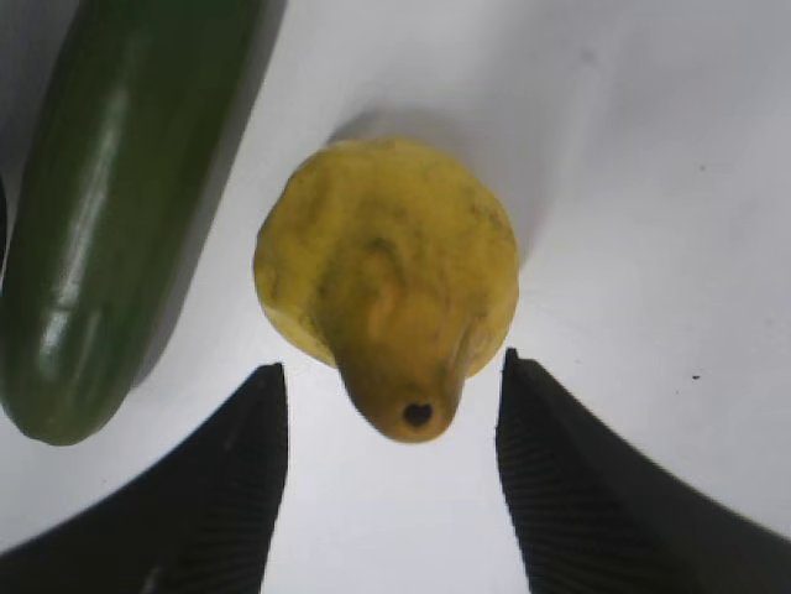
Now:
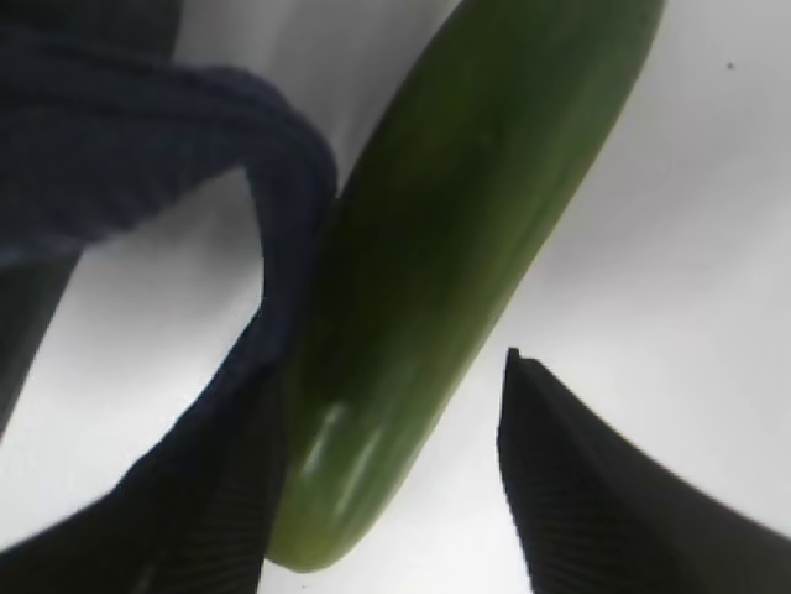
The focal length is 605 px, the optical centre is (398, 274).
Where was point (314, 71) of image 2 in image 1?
[33, 38]
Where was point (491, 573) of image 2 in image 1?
hidden
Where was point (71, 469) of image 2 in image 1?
out of view
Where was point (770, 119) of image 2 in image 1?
[385, 46]
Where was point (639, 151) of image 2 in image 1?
[293, 80]
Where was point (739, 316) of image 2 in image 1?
hidden
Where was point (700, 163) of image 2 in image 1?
[340, 86]
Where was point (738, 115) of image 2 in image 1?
[361, 45]
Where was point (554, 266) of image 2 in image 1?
[247, 180]
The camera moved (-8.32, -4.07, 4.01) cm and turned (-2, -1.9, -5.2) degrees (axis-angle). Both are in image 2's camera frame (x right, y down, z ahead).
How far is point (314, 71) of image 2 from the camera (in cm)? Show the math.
In image 1: (33, 38)
Lens distortion: small
With the camera's turn undone = (33, 38) rotated by (2, 1.9, 5.2) degrees = (78, -13)
Shift in x = 78 − 314 = -236 px
Pixels from centre = 78 − 398 = -320 px
Depth = (focal length × move right − pixels from centre × move ahead) ÷ shift = (605 × (-8.32) − (-320) × 4.01) ÷ (-236) = (-5033.6 − (-1283.2)) ÷ (-236) = -3750.4 ÷ (-236) = 15.9 cm
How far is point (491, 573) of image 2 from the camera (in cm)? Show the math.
In image 1: hidden, so can't triangulate
Depth by eye ≈ 18.8 cm
